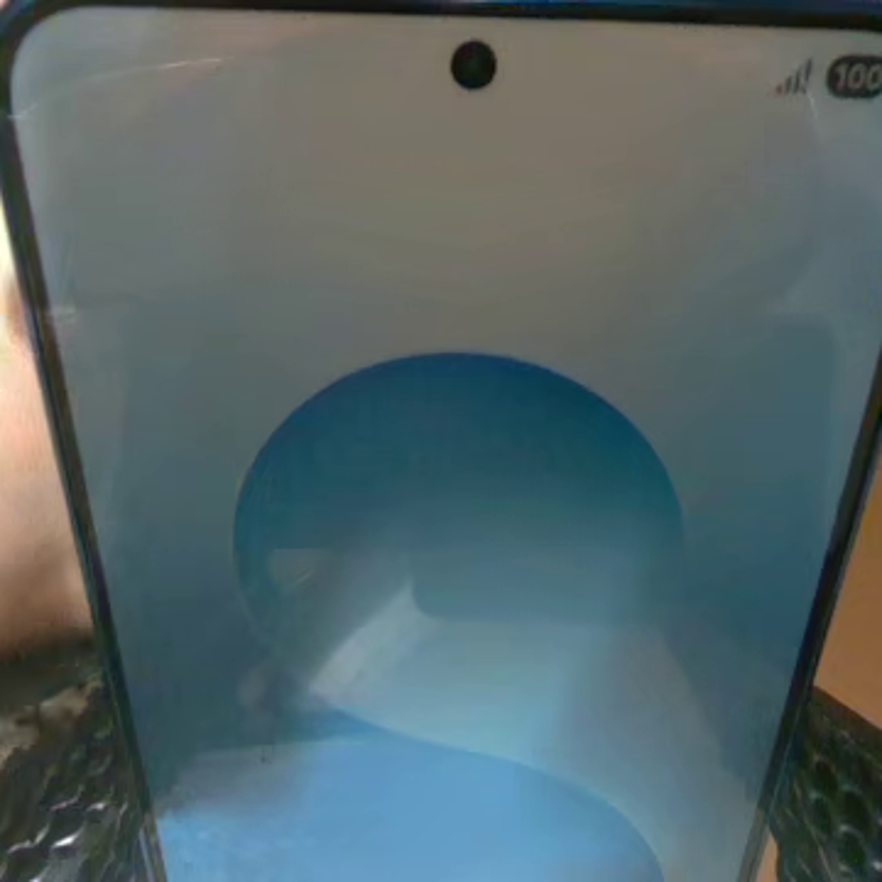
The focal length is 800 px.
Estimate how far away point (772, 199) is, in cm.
6.0
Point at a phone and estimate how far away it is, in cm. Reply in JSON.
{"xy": [474, 258], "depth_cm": 6.2}
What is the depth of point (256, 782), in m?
0.085
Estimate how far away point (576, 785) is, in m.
0.086
